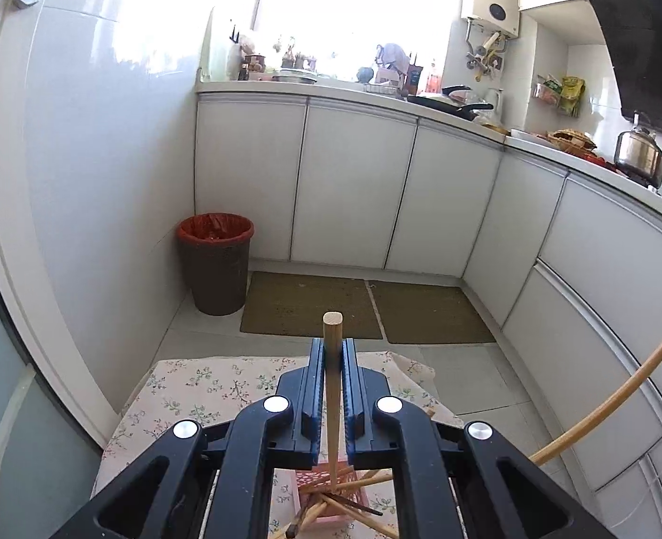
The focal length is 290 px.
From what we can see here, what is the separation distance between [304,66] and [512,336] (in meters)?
1.606

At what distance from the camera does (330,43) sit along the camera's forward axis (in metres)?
1.248

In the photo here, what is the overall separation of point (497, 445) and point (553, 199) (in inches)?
39.07

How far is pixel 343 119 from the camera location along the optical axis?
36.20 inches

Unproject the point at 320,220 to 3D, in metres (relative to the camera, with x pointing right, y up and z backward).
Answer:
(-0.040, 0.189, -1.114)

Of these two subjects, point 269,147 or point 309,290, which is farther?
point 309,290

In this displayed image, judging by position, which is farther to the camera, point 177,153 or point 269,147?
point 269,147

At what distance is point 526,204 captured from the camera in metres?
0.870

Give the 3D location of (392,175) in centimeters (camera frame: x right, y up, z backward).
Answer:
(23.0, 35.2, -103.3)

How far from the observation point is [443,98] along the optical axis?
106.5cm

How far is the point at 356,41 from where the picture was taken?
1255mm

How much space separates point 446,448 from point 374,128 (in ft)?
3.409

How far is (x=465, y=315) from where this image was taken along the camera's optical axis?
1.171 meters

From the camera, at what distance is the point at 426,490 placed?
4.9 cm

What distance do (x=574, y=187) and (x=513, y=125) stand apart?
82.1 centimetres

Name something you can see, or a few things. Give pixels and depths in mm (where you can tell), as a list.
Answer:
- red-lined bin [217,261]: 853 mm
- floral tablecloth [203,388]: 428 mm
- wooden chopstick [332,384]
- pink basket [321,497]: 248 mm

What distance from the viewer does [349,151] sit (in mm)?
980

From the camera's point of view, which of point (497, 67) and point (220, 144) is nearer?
point (220, 144)
